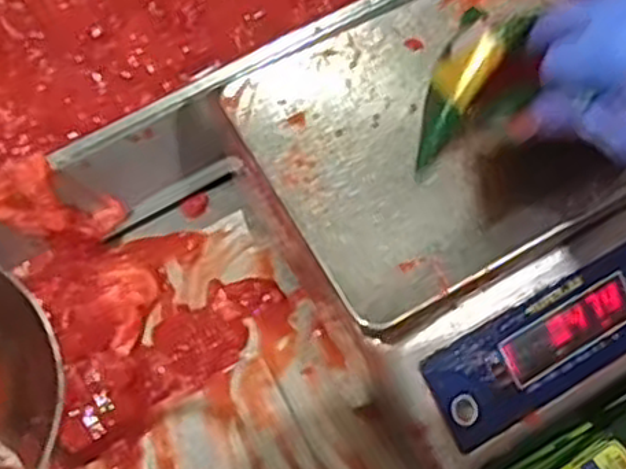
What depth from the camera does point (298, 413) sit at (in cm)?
55.1

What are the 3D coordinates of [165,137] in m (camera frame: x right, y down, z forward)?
(-0.097, -0.065, 0.624)

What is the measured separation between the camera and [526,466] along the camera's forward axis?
496 millimetres

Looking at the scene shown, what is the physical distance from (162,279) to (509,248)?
0.25 metres

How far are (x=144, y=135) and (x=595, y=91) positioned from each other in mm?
342

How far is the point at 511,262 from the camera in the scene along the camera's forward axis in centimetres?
47.9

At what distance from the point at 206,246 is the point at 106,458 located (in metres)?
0.15

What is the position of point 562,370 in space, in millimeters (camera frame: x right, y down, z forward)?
(143, 79, 495)

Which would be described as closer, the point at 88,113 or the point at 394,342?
the point at 394,342

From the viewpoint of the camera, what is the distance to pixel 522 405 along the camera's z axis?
19.30 inches

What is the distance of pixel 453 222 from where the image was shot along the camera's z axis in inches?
18.73

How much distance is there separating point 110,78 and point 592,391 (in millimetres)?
403

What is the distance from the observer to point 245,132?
1.726 feet

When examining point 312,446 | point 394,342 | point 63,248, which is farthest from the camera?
point 63,248

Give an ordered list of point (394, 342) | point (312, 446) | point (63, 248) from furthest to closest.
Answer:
point (63, 248) → point (312, 446) → point (394, 342)

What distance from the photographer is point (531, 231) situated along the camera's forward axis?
46.4cm

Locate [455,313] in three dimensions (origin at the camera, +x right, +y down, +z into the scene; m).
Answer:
(0.077, 0.043, 0.475)

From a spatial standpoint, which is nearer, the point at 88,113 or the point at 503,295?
the point at 503,295

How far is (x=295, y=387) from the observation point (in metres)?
0.56

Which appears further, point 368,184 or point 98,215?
point 98,215

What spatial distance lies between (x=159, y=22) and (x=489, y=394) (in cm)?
37.6

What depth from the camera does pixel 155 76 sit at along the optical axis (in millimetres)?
665

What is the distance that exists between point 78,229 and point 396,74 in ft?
0.77
